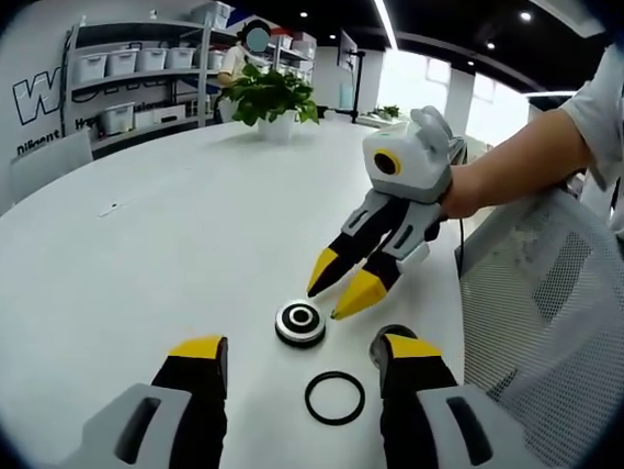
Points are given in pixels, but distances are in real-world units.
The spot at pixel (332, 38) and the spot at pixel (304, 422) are 5.873 m apart.
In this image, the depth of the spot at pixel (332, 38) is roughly 3.845 m.
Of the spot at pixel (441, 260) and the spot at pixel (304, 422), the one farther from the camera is the spot at pixel (441, 260).
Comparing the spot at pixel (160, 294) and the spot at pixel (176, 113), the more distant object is the spot at pixel (176, 113).
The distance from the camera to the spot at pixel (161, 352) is 0.151 m.
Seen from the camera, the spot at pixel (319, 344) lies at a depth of 0.185 m.
